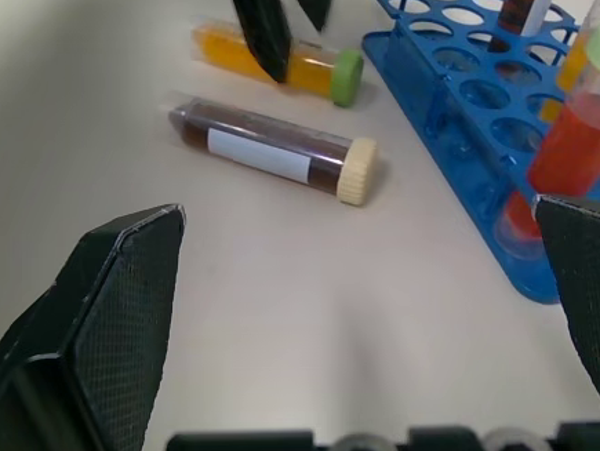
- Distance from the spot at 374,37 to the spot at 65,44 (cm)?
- It comes to 20.7 cm.
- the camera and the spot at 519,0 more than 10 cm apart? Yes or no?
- yes
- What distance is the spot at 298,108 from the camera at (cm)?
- I'd estimate 32.8 cm.
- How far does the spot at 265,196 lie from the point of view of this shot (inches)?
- That's 10.8 in.
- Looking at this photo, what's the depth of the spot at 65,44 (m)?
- 0.347 m or so.
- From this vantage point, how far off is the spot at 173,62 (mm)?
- Estimated at 345 mm.
